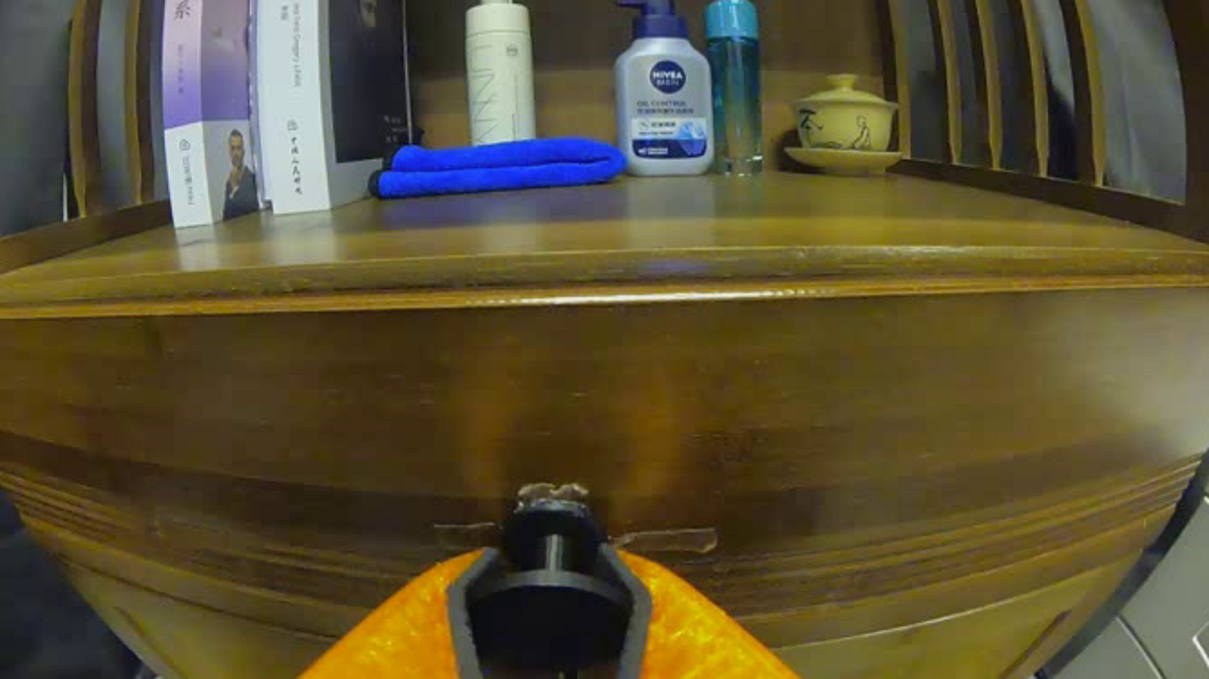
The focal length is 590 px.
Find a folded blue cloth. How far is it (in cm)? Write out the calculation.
Pixel: (500, 165)
Opposite edges: (381, 174), (623, 157)
Apparent span = sqrt((623 - 381)**2 + (174 - 157)**2) = 243 px
Physical span ~ 13.1 cm
Depth = focal length * physical span / apparent span = 590 * 13.1 / 243 = 31.8 cm
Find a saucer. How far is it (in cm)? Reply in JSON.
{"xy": [844, 163], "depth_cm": 35.6}
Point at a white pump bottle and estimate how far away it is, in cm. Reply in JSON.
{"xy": [500, 49], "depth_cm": 33.7}
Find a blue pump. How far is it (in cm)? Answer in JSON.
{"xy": [661, 95], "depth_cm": 33.7}
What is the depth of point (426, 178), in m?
0.298
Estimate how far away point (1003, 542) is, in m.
0.139
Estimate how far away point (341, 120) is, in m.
0.286
